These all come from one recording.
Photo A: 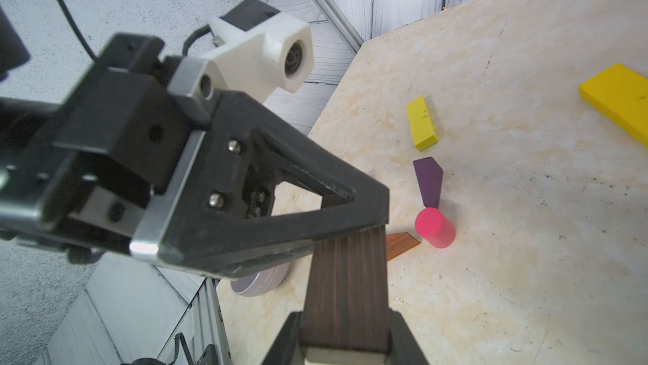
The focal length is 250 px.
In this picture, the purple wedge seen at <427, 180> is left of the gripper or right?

Right.

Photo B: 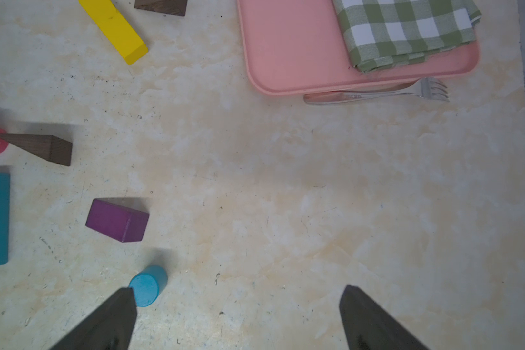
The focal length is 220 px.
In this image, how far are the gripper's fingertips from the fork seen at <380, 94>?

Looks like 28.3 cm.

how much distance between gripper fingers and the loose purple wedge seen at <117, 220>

About 17.9 cm from the loose purple wedge seen at <117, 220>.

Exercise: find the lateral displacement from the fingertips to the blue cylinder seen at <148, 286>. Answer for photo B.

Something like 8.9 cm left.

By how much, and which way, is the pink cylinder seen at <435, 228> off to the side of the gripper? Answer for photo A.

8.3 cm right.

